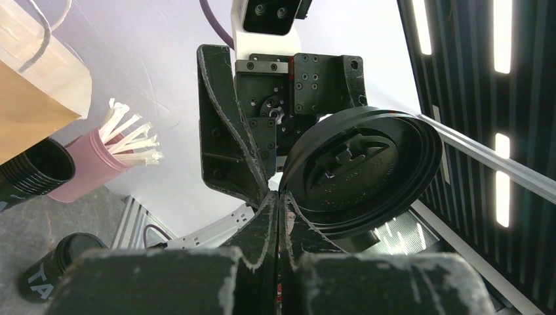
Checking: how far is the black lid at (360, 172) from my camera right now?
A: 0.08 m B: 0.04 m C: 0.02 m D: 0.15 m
D
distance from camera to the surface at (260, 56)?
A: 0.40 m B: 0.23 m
B
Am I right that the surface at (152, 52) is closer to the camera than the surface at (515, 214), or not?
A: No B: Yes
B
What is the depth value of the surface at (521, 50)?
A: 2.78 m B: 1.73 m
B
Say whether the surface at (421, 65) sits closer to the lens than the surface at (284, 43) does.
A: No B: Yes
A
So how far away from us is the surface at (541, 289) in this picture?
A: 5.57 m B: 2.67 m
B
